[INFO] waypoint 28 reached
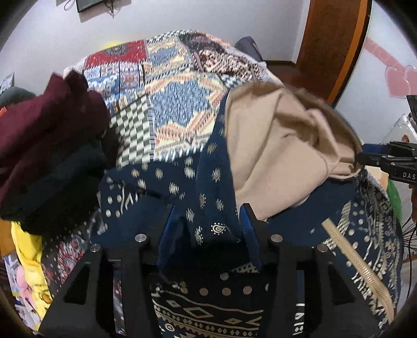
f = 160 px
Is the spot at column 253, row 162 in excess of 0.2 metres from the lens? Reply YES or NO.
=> NO.
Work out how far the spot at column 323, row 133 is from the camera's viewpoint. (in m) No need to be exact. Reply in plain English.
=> 0.16 metres or so.
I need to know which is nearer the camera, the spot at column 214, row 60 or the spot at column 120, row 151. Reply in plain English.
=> The spot at column 120, row 151 is closest.
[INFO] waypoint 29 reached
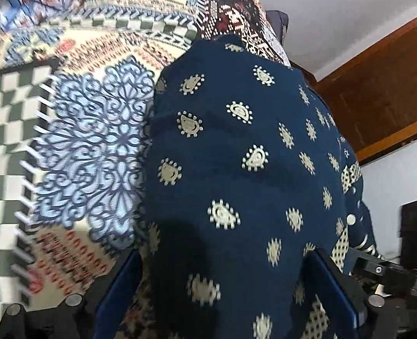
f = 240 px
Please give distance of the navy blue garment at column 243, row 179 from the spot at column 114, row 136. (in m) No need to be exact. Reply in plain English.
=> Straight line: 0.09 metres.
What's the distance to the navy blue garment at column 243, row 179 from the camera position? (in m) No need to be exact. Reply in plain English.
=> It's about 0.09 metres away.
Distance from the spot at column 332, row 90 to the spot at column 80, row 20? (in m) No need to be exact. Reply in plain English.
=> The distance is about 2.03 metres.
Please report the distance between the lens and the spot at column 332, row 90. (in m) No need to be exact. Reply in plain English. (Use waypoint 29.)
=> It's 1.76 metres away.
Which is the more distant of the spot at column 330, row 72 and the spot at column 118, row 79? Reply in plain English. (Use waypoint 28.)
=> Looks like the spot at column 330, row 72.
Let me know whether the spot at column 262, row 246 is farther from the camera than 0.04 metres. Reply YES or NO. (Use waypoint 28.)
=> YES.
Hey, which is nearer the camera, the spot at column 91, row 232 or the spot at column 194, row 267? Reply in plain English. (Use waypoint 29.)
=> The spot at column 194, row 267 is closer.
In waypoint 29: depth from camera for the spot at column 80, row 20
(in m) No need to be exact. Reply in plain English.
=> Depth: 0.21 metres.
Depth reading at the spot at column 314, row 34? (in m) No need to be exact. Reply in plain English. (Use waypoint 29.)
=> Depth: 1.43 metres.
